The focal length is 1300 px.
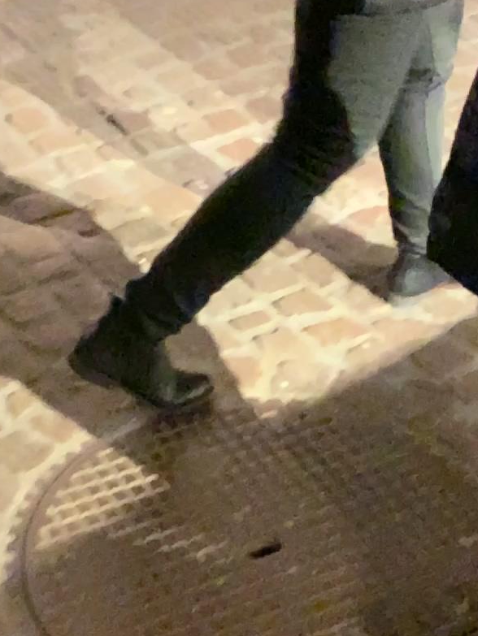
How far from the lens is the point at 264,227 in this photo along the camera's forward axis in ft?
6.23

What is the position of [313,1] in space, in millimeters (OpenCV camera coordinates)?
(94, -398, 1702)

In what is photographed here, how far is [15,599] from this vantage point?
1737 millimetres

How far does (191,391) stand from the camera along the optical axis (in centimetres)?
214

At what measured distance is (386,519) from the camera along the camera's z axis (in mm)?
1907

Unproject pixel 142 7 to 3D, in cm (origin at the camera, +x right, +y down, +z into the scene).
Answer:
(-25, -79, 342)

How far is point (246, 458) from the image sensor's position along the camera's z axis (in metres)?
2.01

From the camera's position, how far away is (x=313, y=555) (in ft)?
6.03

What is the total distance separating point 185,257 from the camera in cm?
192

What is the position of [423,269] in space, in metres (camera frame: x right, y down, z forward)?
(0.32, -0.08, 2.30)

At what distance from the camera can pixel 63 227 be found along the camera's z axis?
2.58 metres

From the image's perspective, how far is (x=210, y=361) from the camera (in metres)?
2.22
